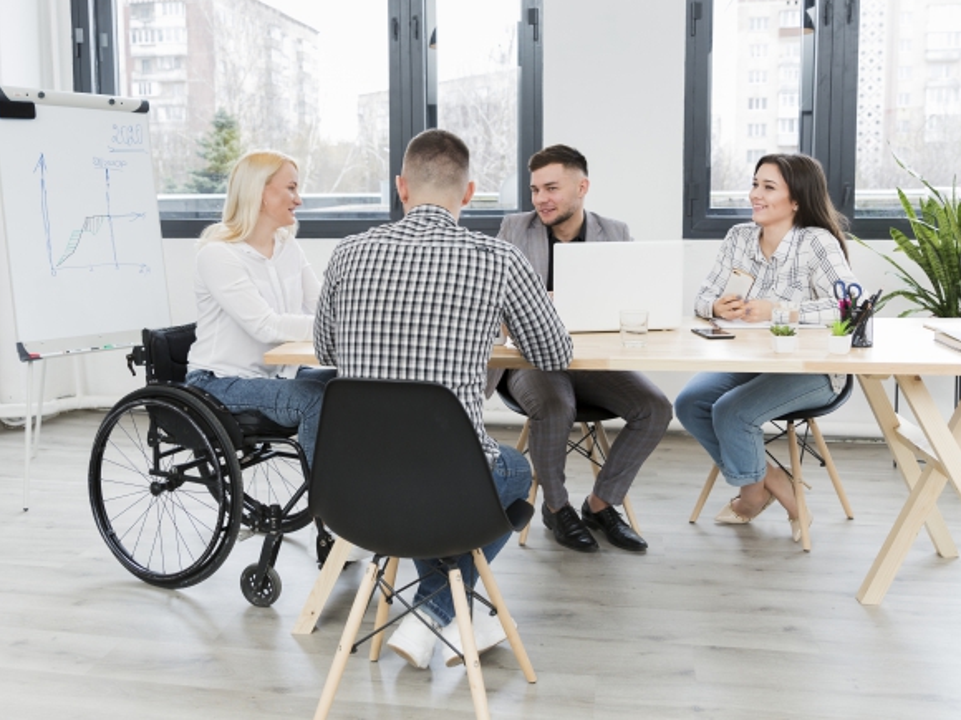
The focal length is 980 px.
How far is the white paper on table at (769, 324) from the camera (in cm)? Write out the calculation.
Edge pixels: (710, 323), (825, 327)
Real span ≈ 35.2 cm
Span in the image = sqrt((825 - 710)^2 + (327 - 323)^2) = 115 px
Depth = focal length * real span / span in the image = 980 * 35.2 / 115 = 300.0 cm
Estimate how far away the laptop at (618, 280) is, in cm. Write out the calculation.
Edge pixels: (554, 286), (683, 286)
Real span ≈ 36.2 cm
Span in the image = 683 - 554 = 129 px
Depth = focal length * real span / span in the image = 980 * 36.2 / 129 = 275.0 cm
